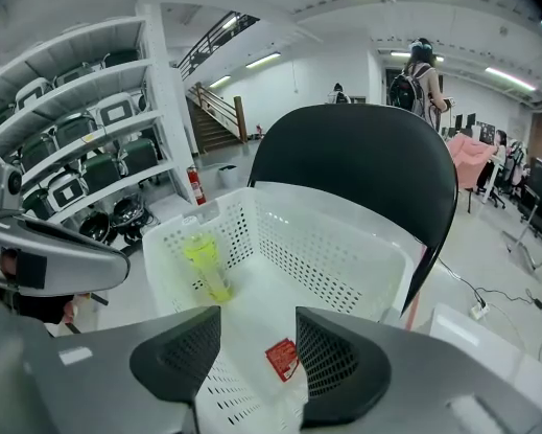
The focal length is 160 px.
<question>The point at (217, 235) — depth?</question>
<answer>It's 13.8 inches away.</answer>
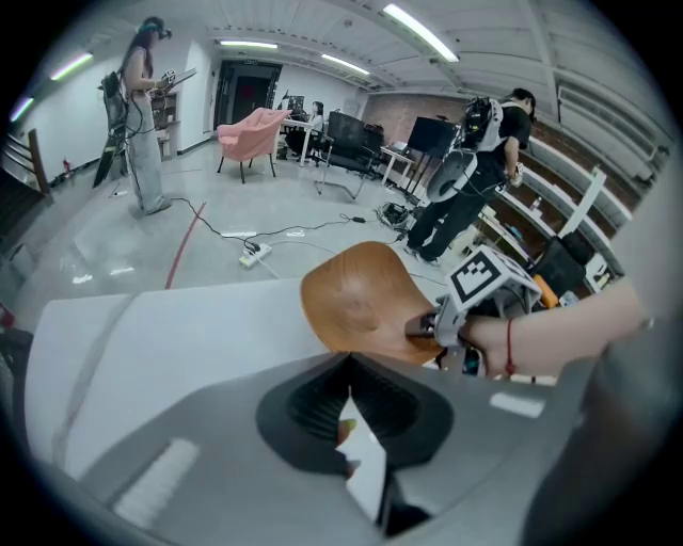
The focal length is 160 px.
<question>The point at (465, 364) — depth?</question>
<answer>It's 5.3 inches away.</answer>
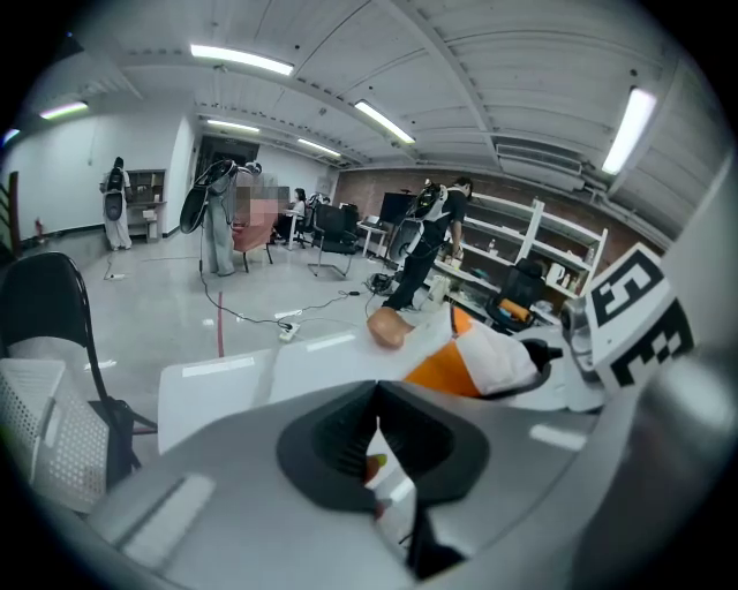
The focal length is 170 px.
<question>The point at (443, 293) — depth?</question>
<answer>It's 108.1 inches away.</answer>
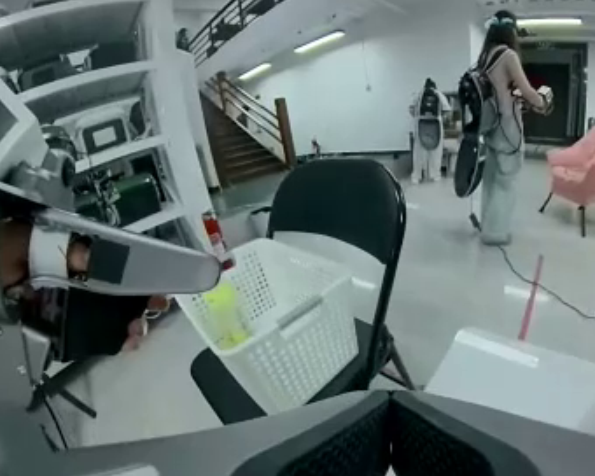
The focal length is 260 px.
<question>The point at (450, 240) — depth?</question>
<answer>It's 66.3 inches away.</answer>
